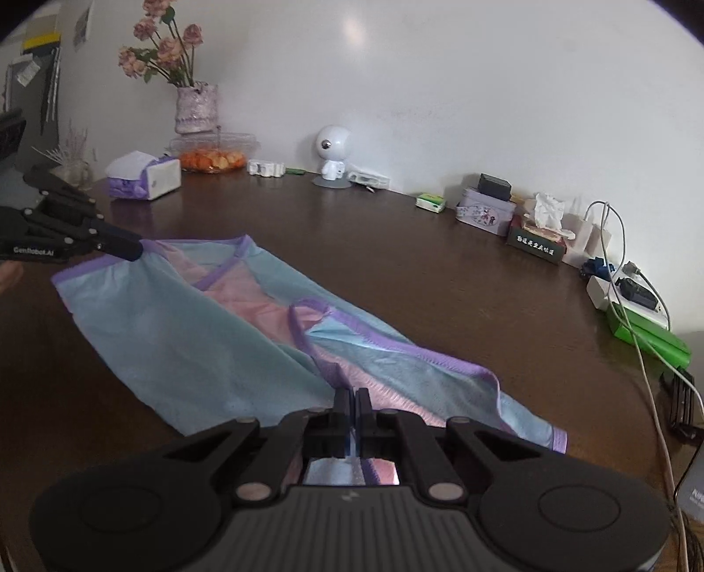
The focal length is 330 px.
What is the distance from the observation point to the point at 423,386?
22.9 cm

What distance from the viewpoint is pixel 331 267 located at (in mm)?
361

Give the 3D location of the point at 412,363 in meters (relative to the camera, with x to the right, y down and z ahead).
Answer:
(0.047, 0.035, 0.246)

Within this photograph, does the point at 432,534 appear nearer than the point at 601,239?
Yes

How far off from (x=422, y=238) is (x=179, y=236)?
1.138ft

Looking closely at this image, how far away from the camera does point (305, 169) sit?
29.94 inches

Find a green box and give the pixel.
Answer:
(651, 339)

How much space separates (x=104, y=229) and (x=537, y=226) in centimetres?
58.8

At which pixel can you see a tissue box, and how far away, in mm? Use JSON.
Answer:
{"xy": [145, 181], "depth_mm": 478}

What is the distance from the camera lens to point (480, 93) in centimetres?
48.3

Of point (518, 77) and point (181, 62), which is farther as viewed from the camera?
point (181, 62)

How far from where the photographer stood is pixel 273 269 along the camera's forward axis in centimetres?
33.3

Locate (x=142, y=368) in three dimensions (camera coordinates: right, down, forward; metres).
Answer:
(-0.156, 0.039, 0.206)

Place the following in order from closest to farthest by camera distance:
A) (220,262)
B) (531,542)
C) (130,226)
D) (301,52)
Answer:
(531,542)
(220,262)
(130,226)
(301,52)

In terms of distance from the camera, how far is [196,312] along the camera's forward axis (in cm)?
24.3

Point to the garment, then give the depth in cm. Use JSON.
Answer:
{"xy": [211, 335], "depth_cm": 23.2}

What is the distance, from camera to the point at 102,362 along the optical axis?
20.4cm

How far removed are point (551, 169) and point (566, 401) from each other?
47.8 cm

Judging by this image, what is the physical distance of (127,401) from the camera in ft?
0.60

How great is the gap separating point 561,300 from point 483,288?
126 mm
